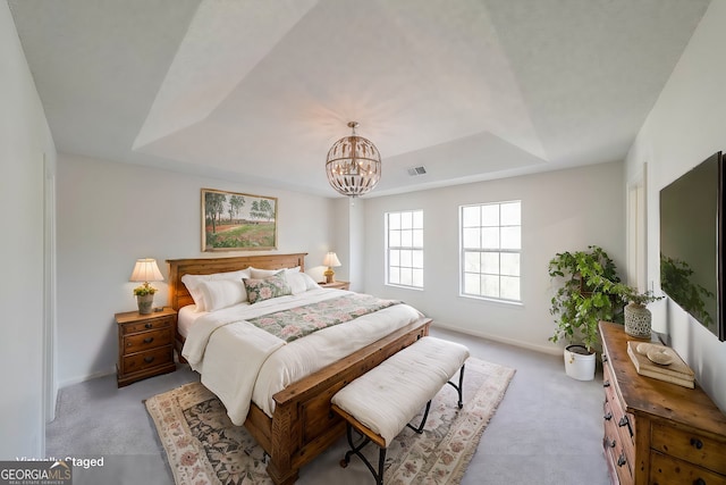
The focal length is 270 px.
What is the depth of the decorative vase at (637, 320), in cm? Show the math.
Edge pixels: (637, 303), (637, 338)
True size ≈ 22.0 cm
Size in the image = 338 − 303 = 35 px
Depth = focal length × true size ÷ size in the image = 270 × 22.0 ÷ 35 = 169.7 cm
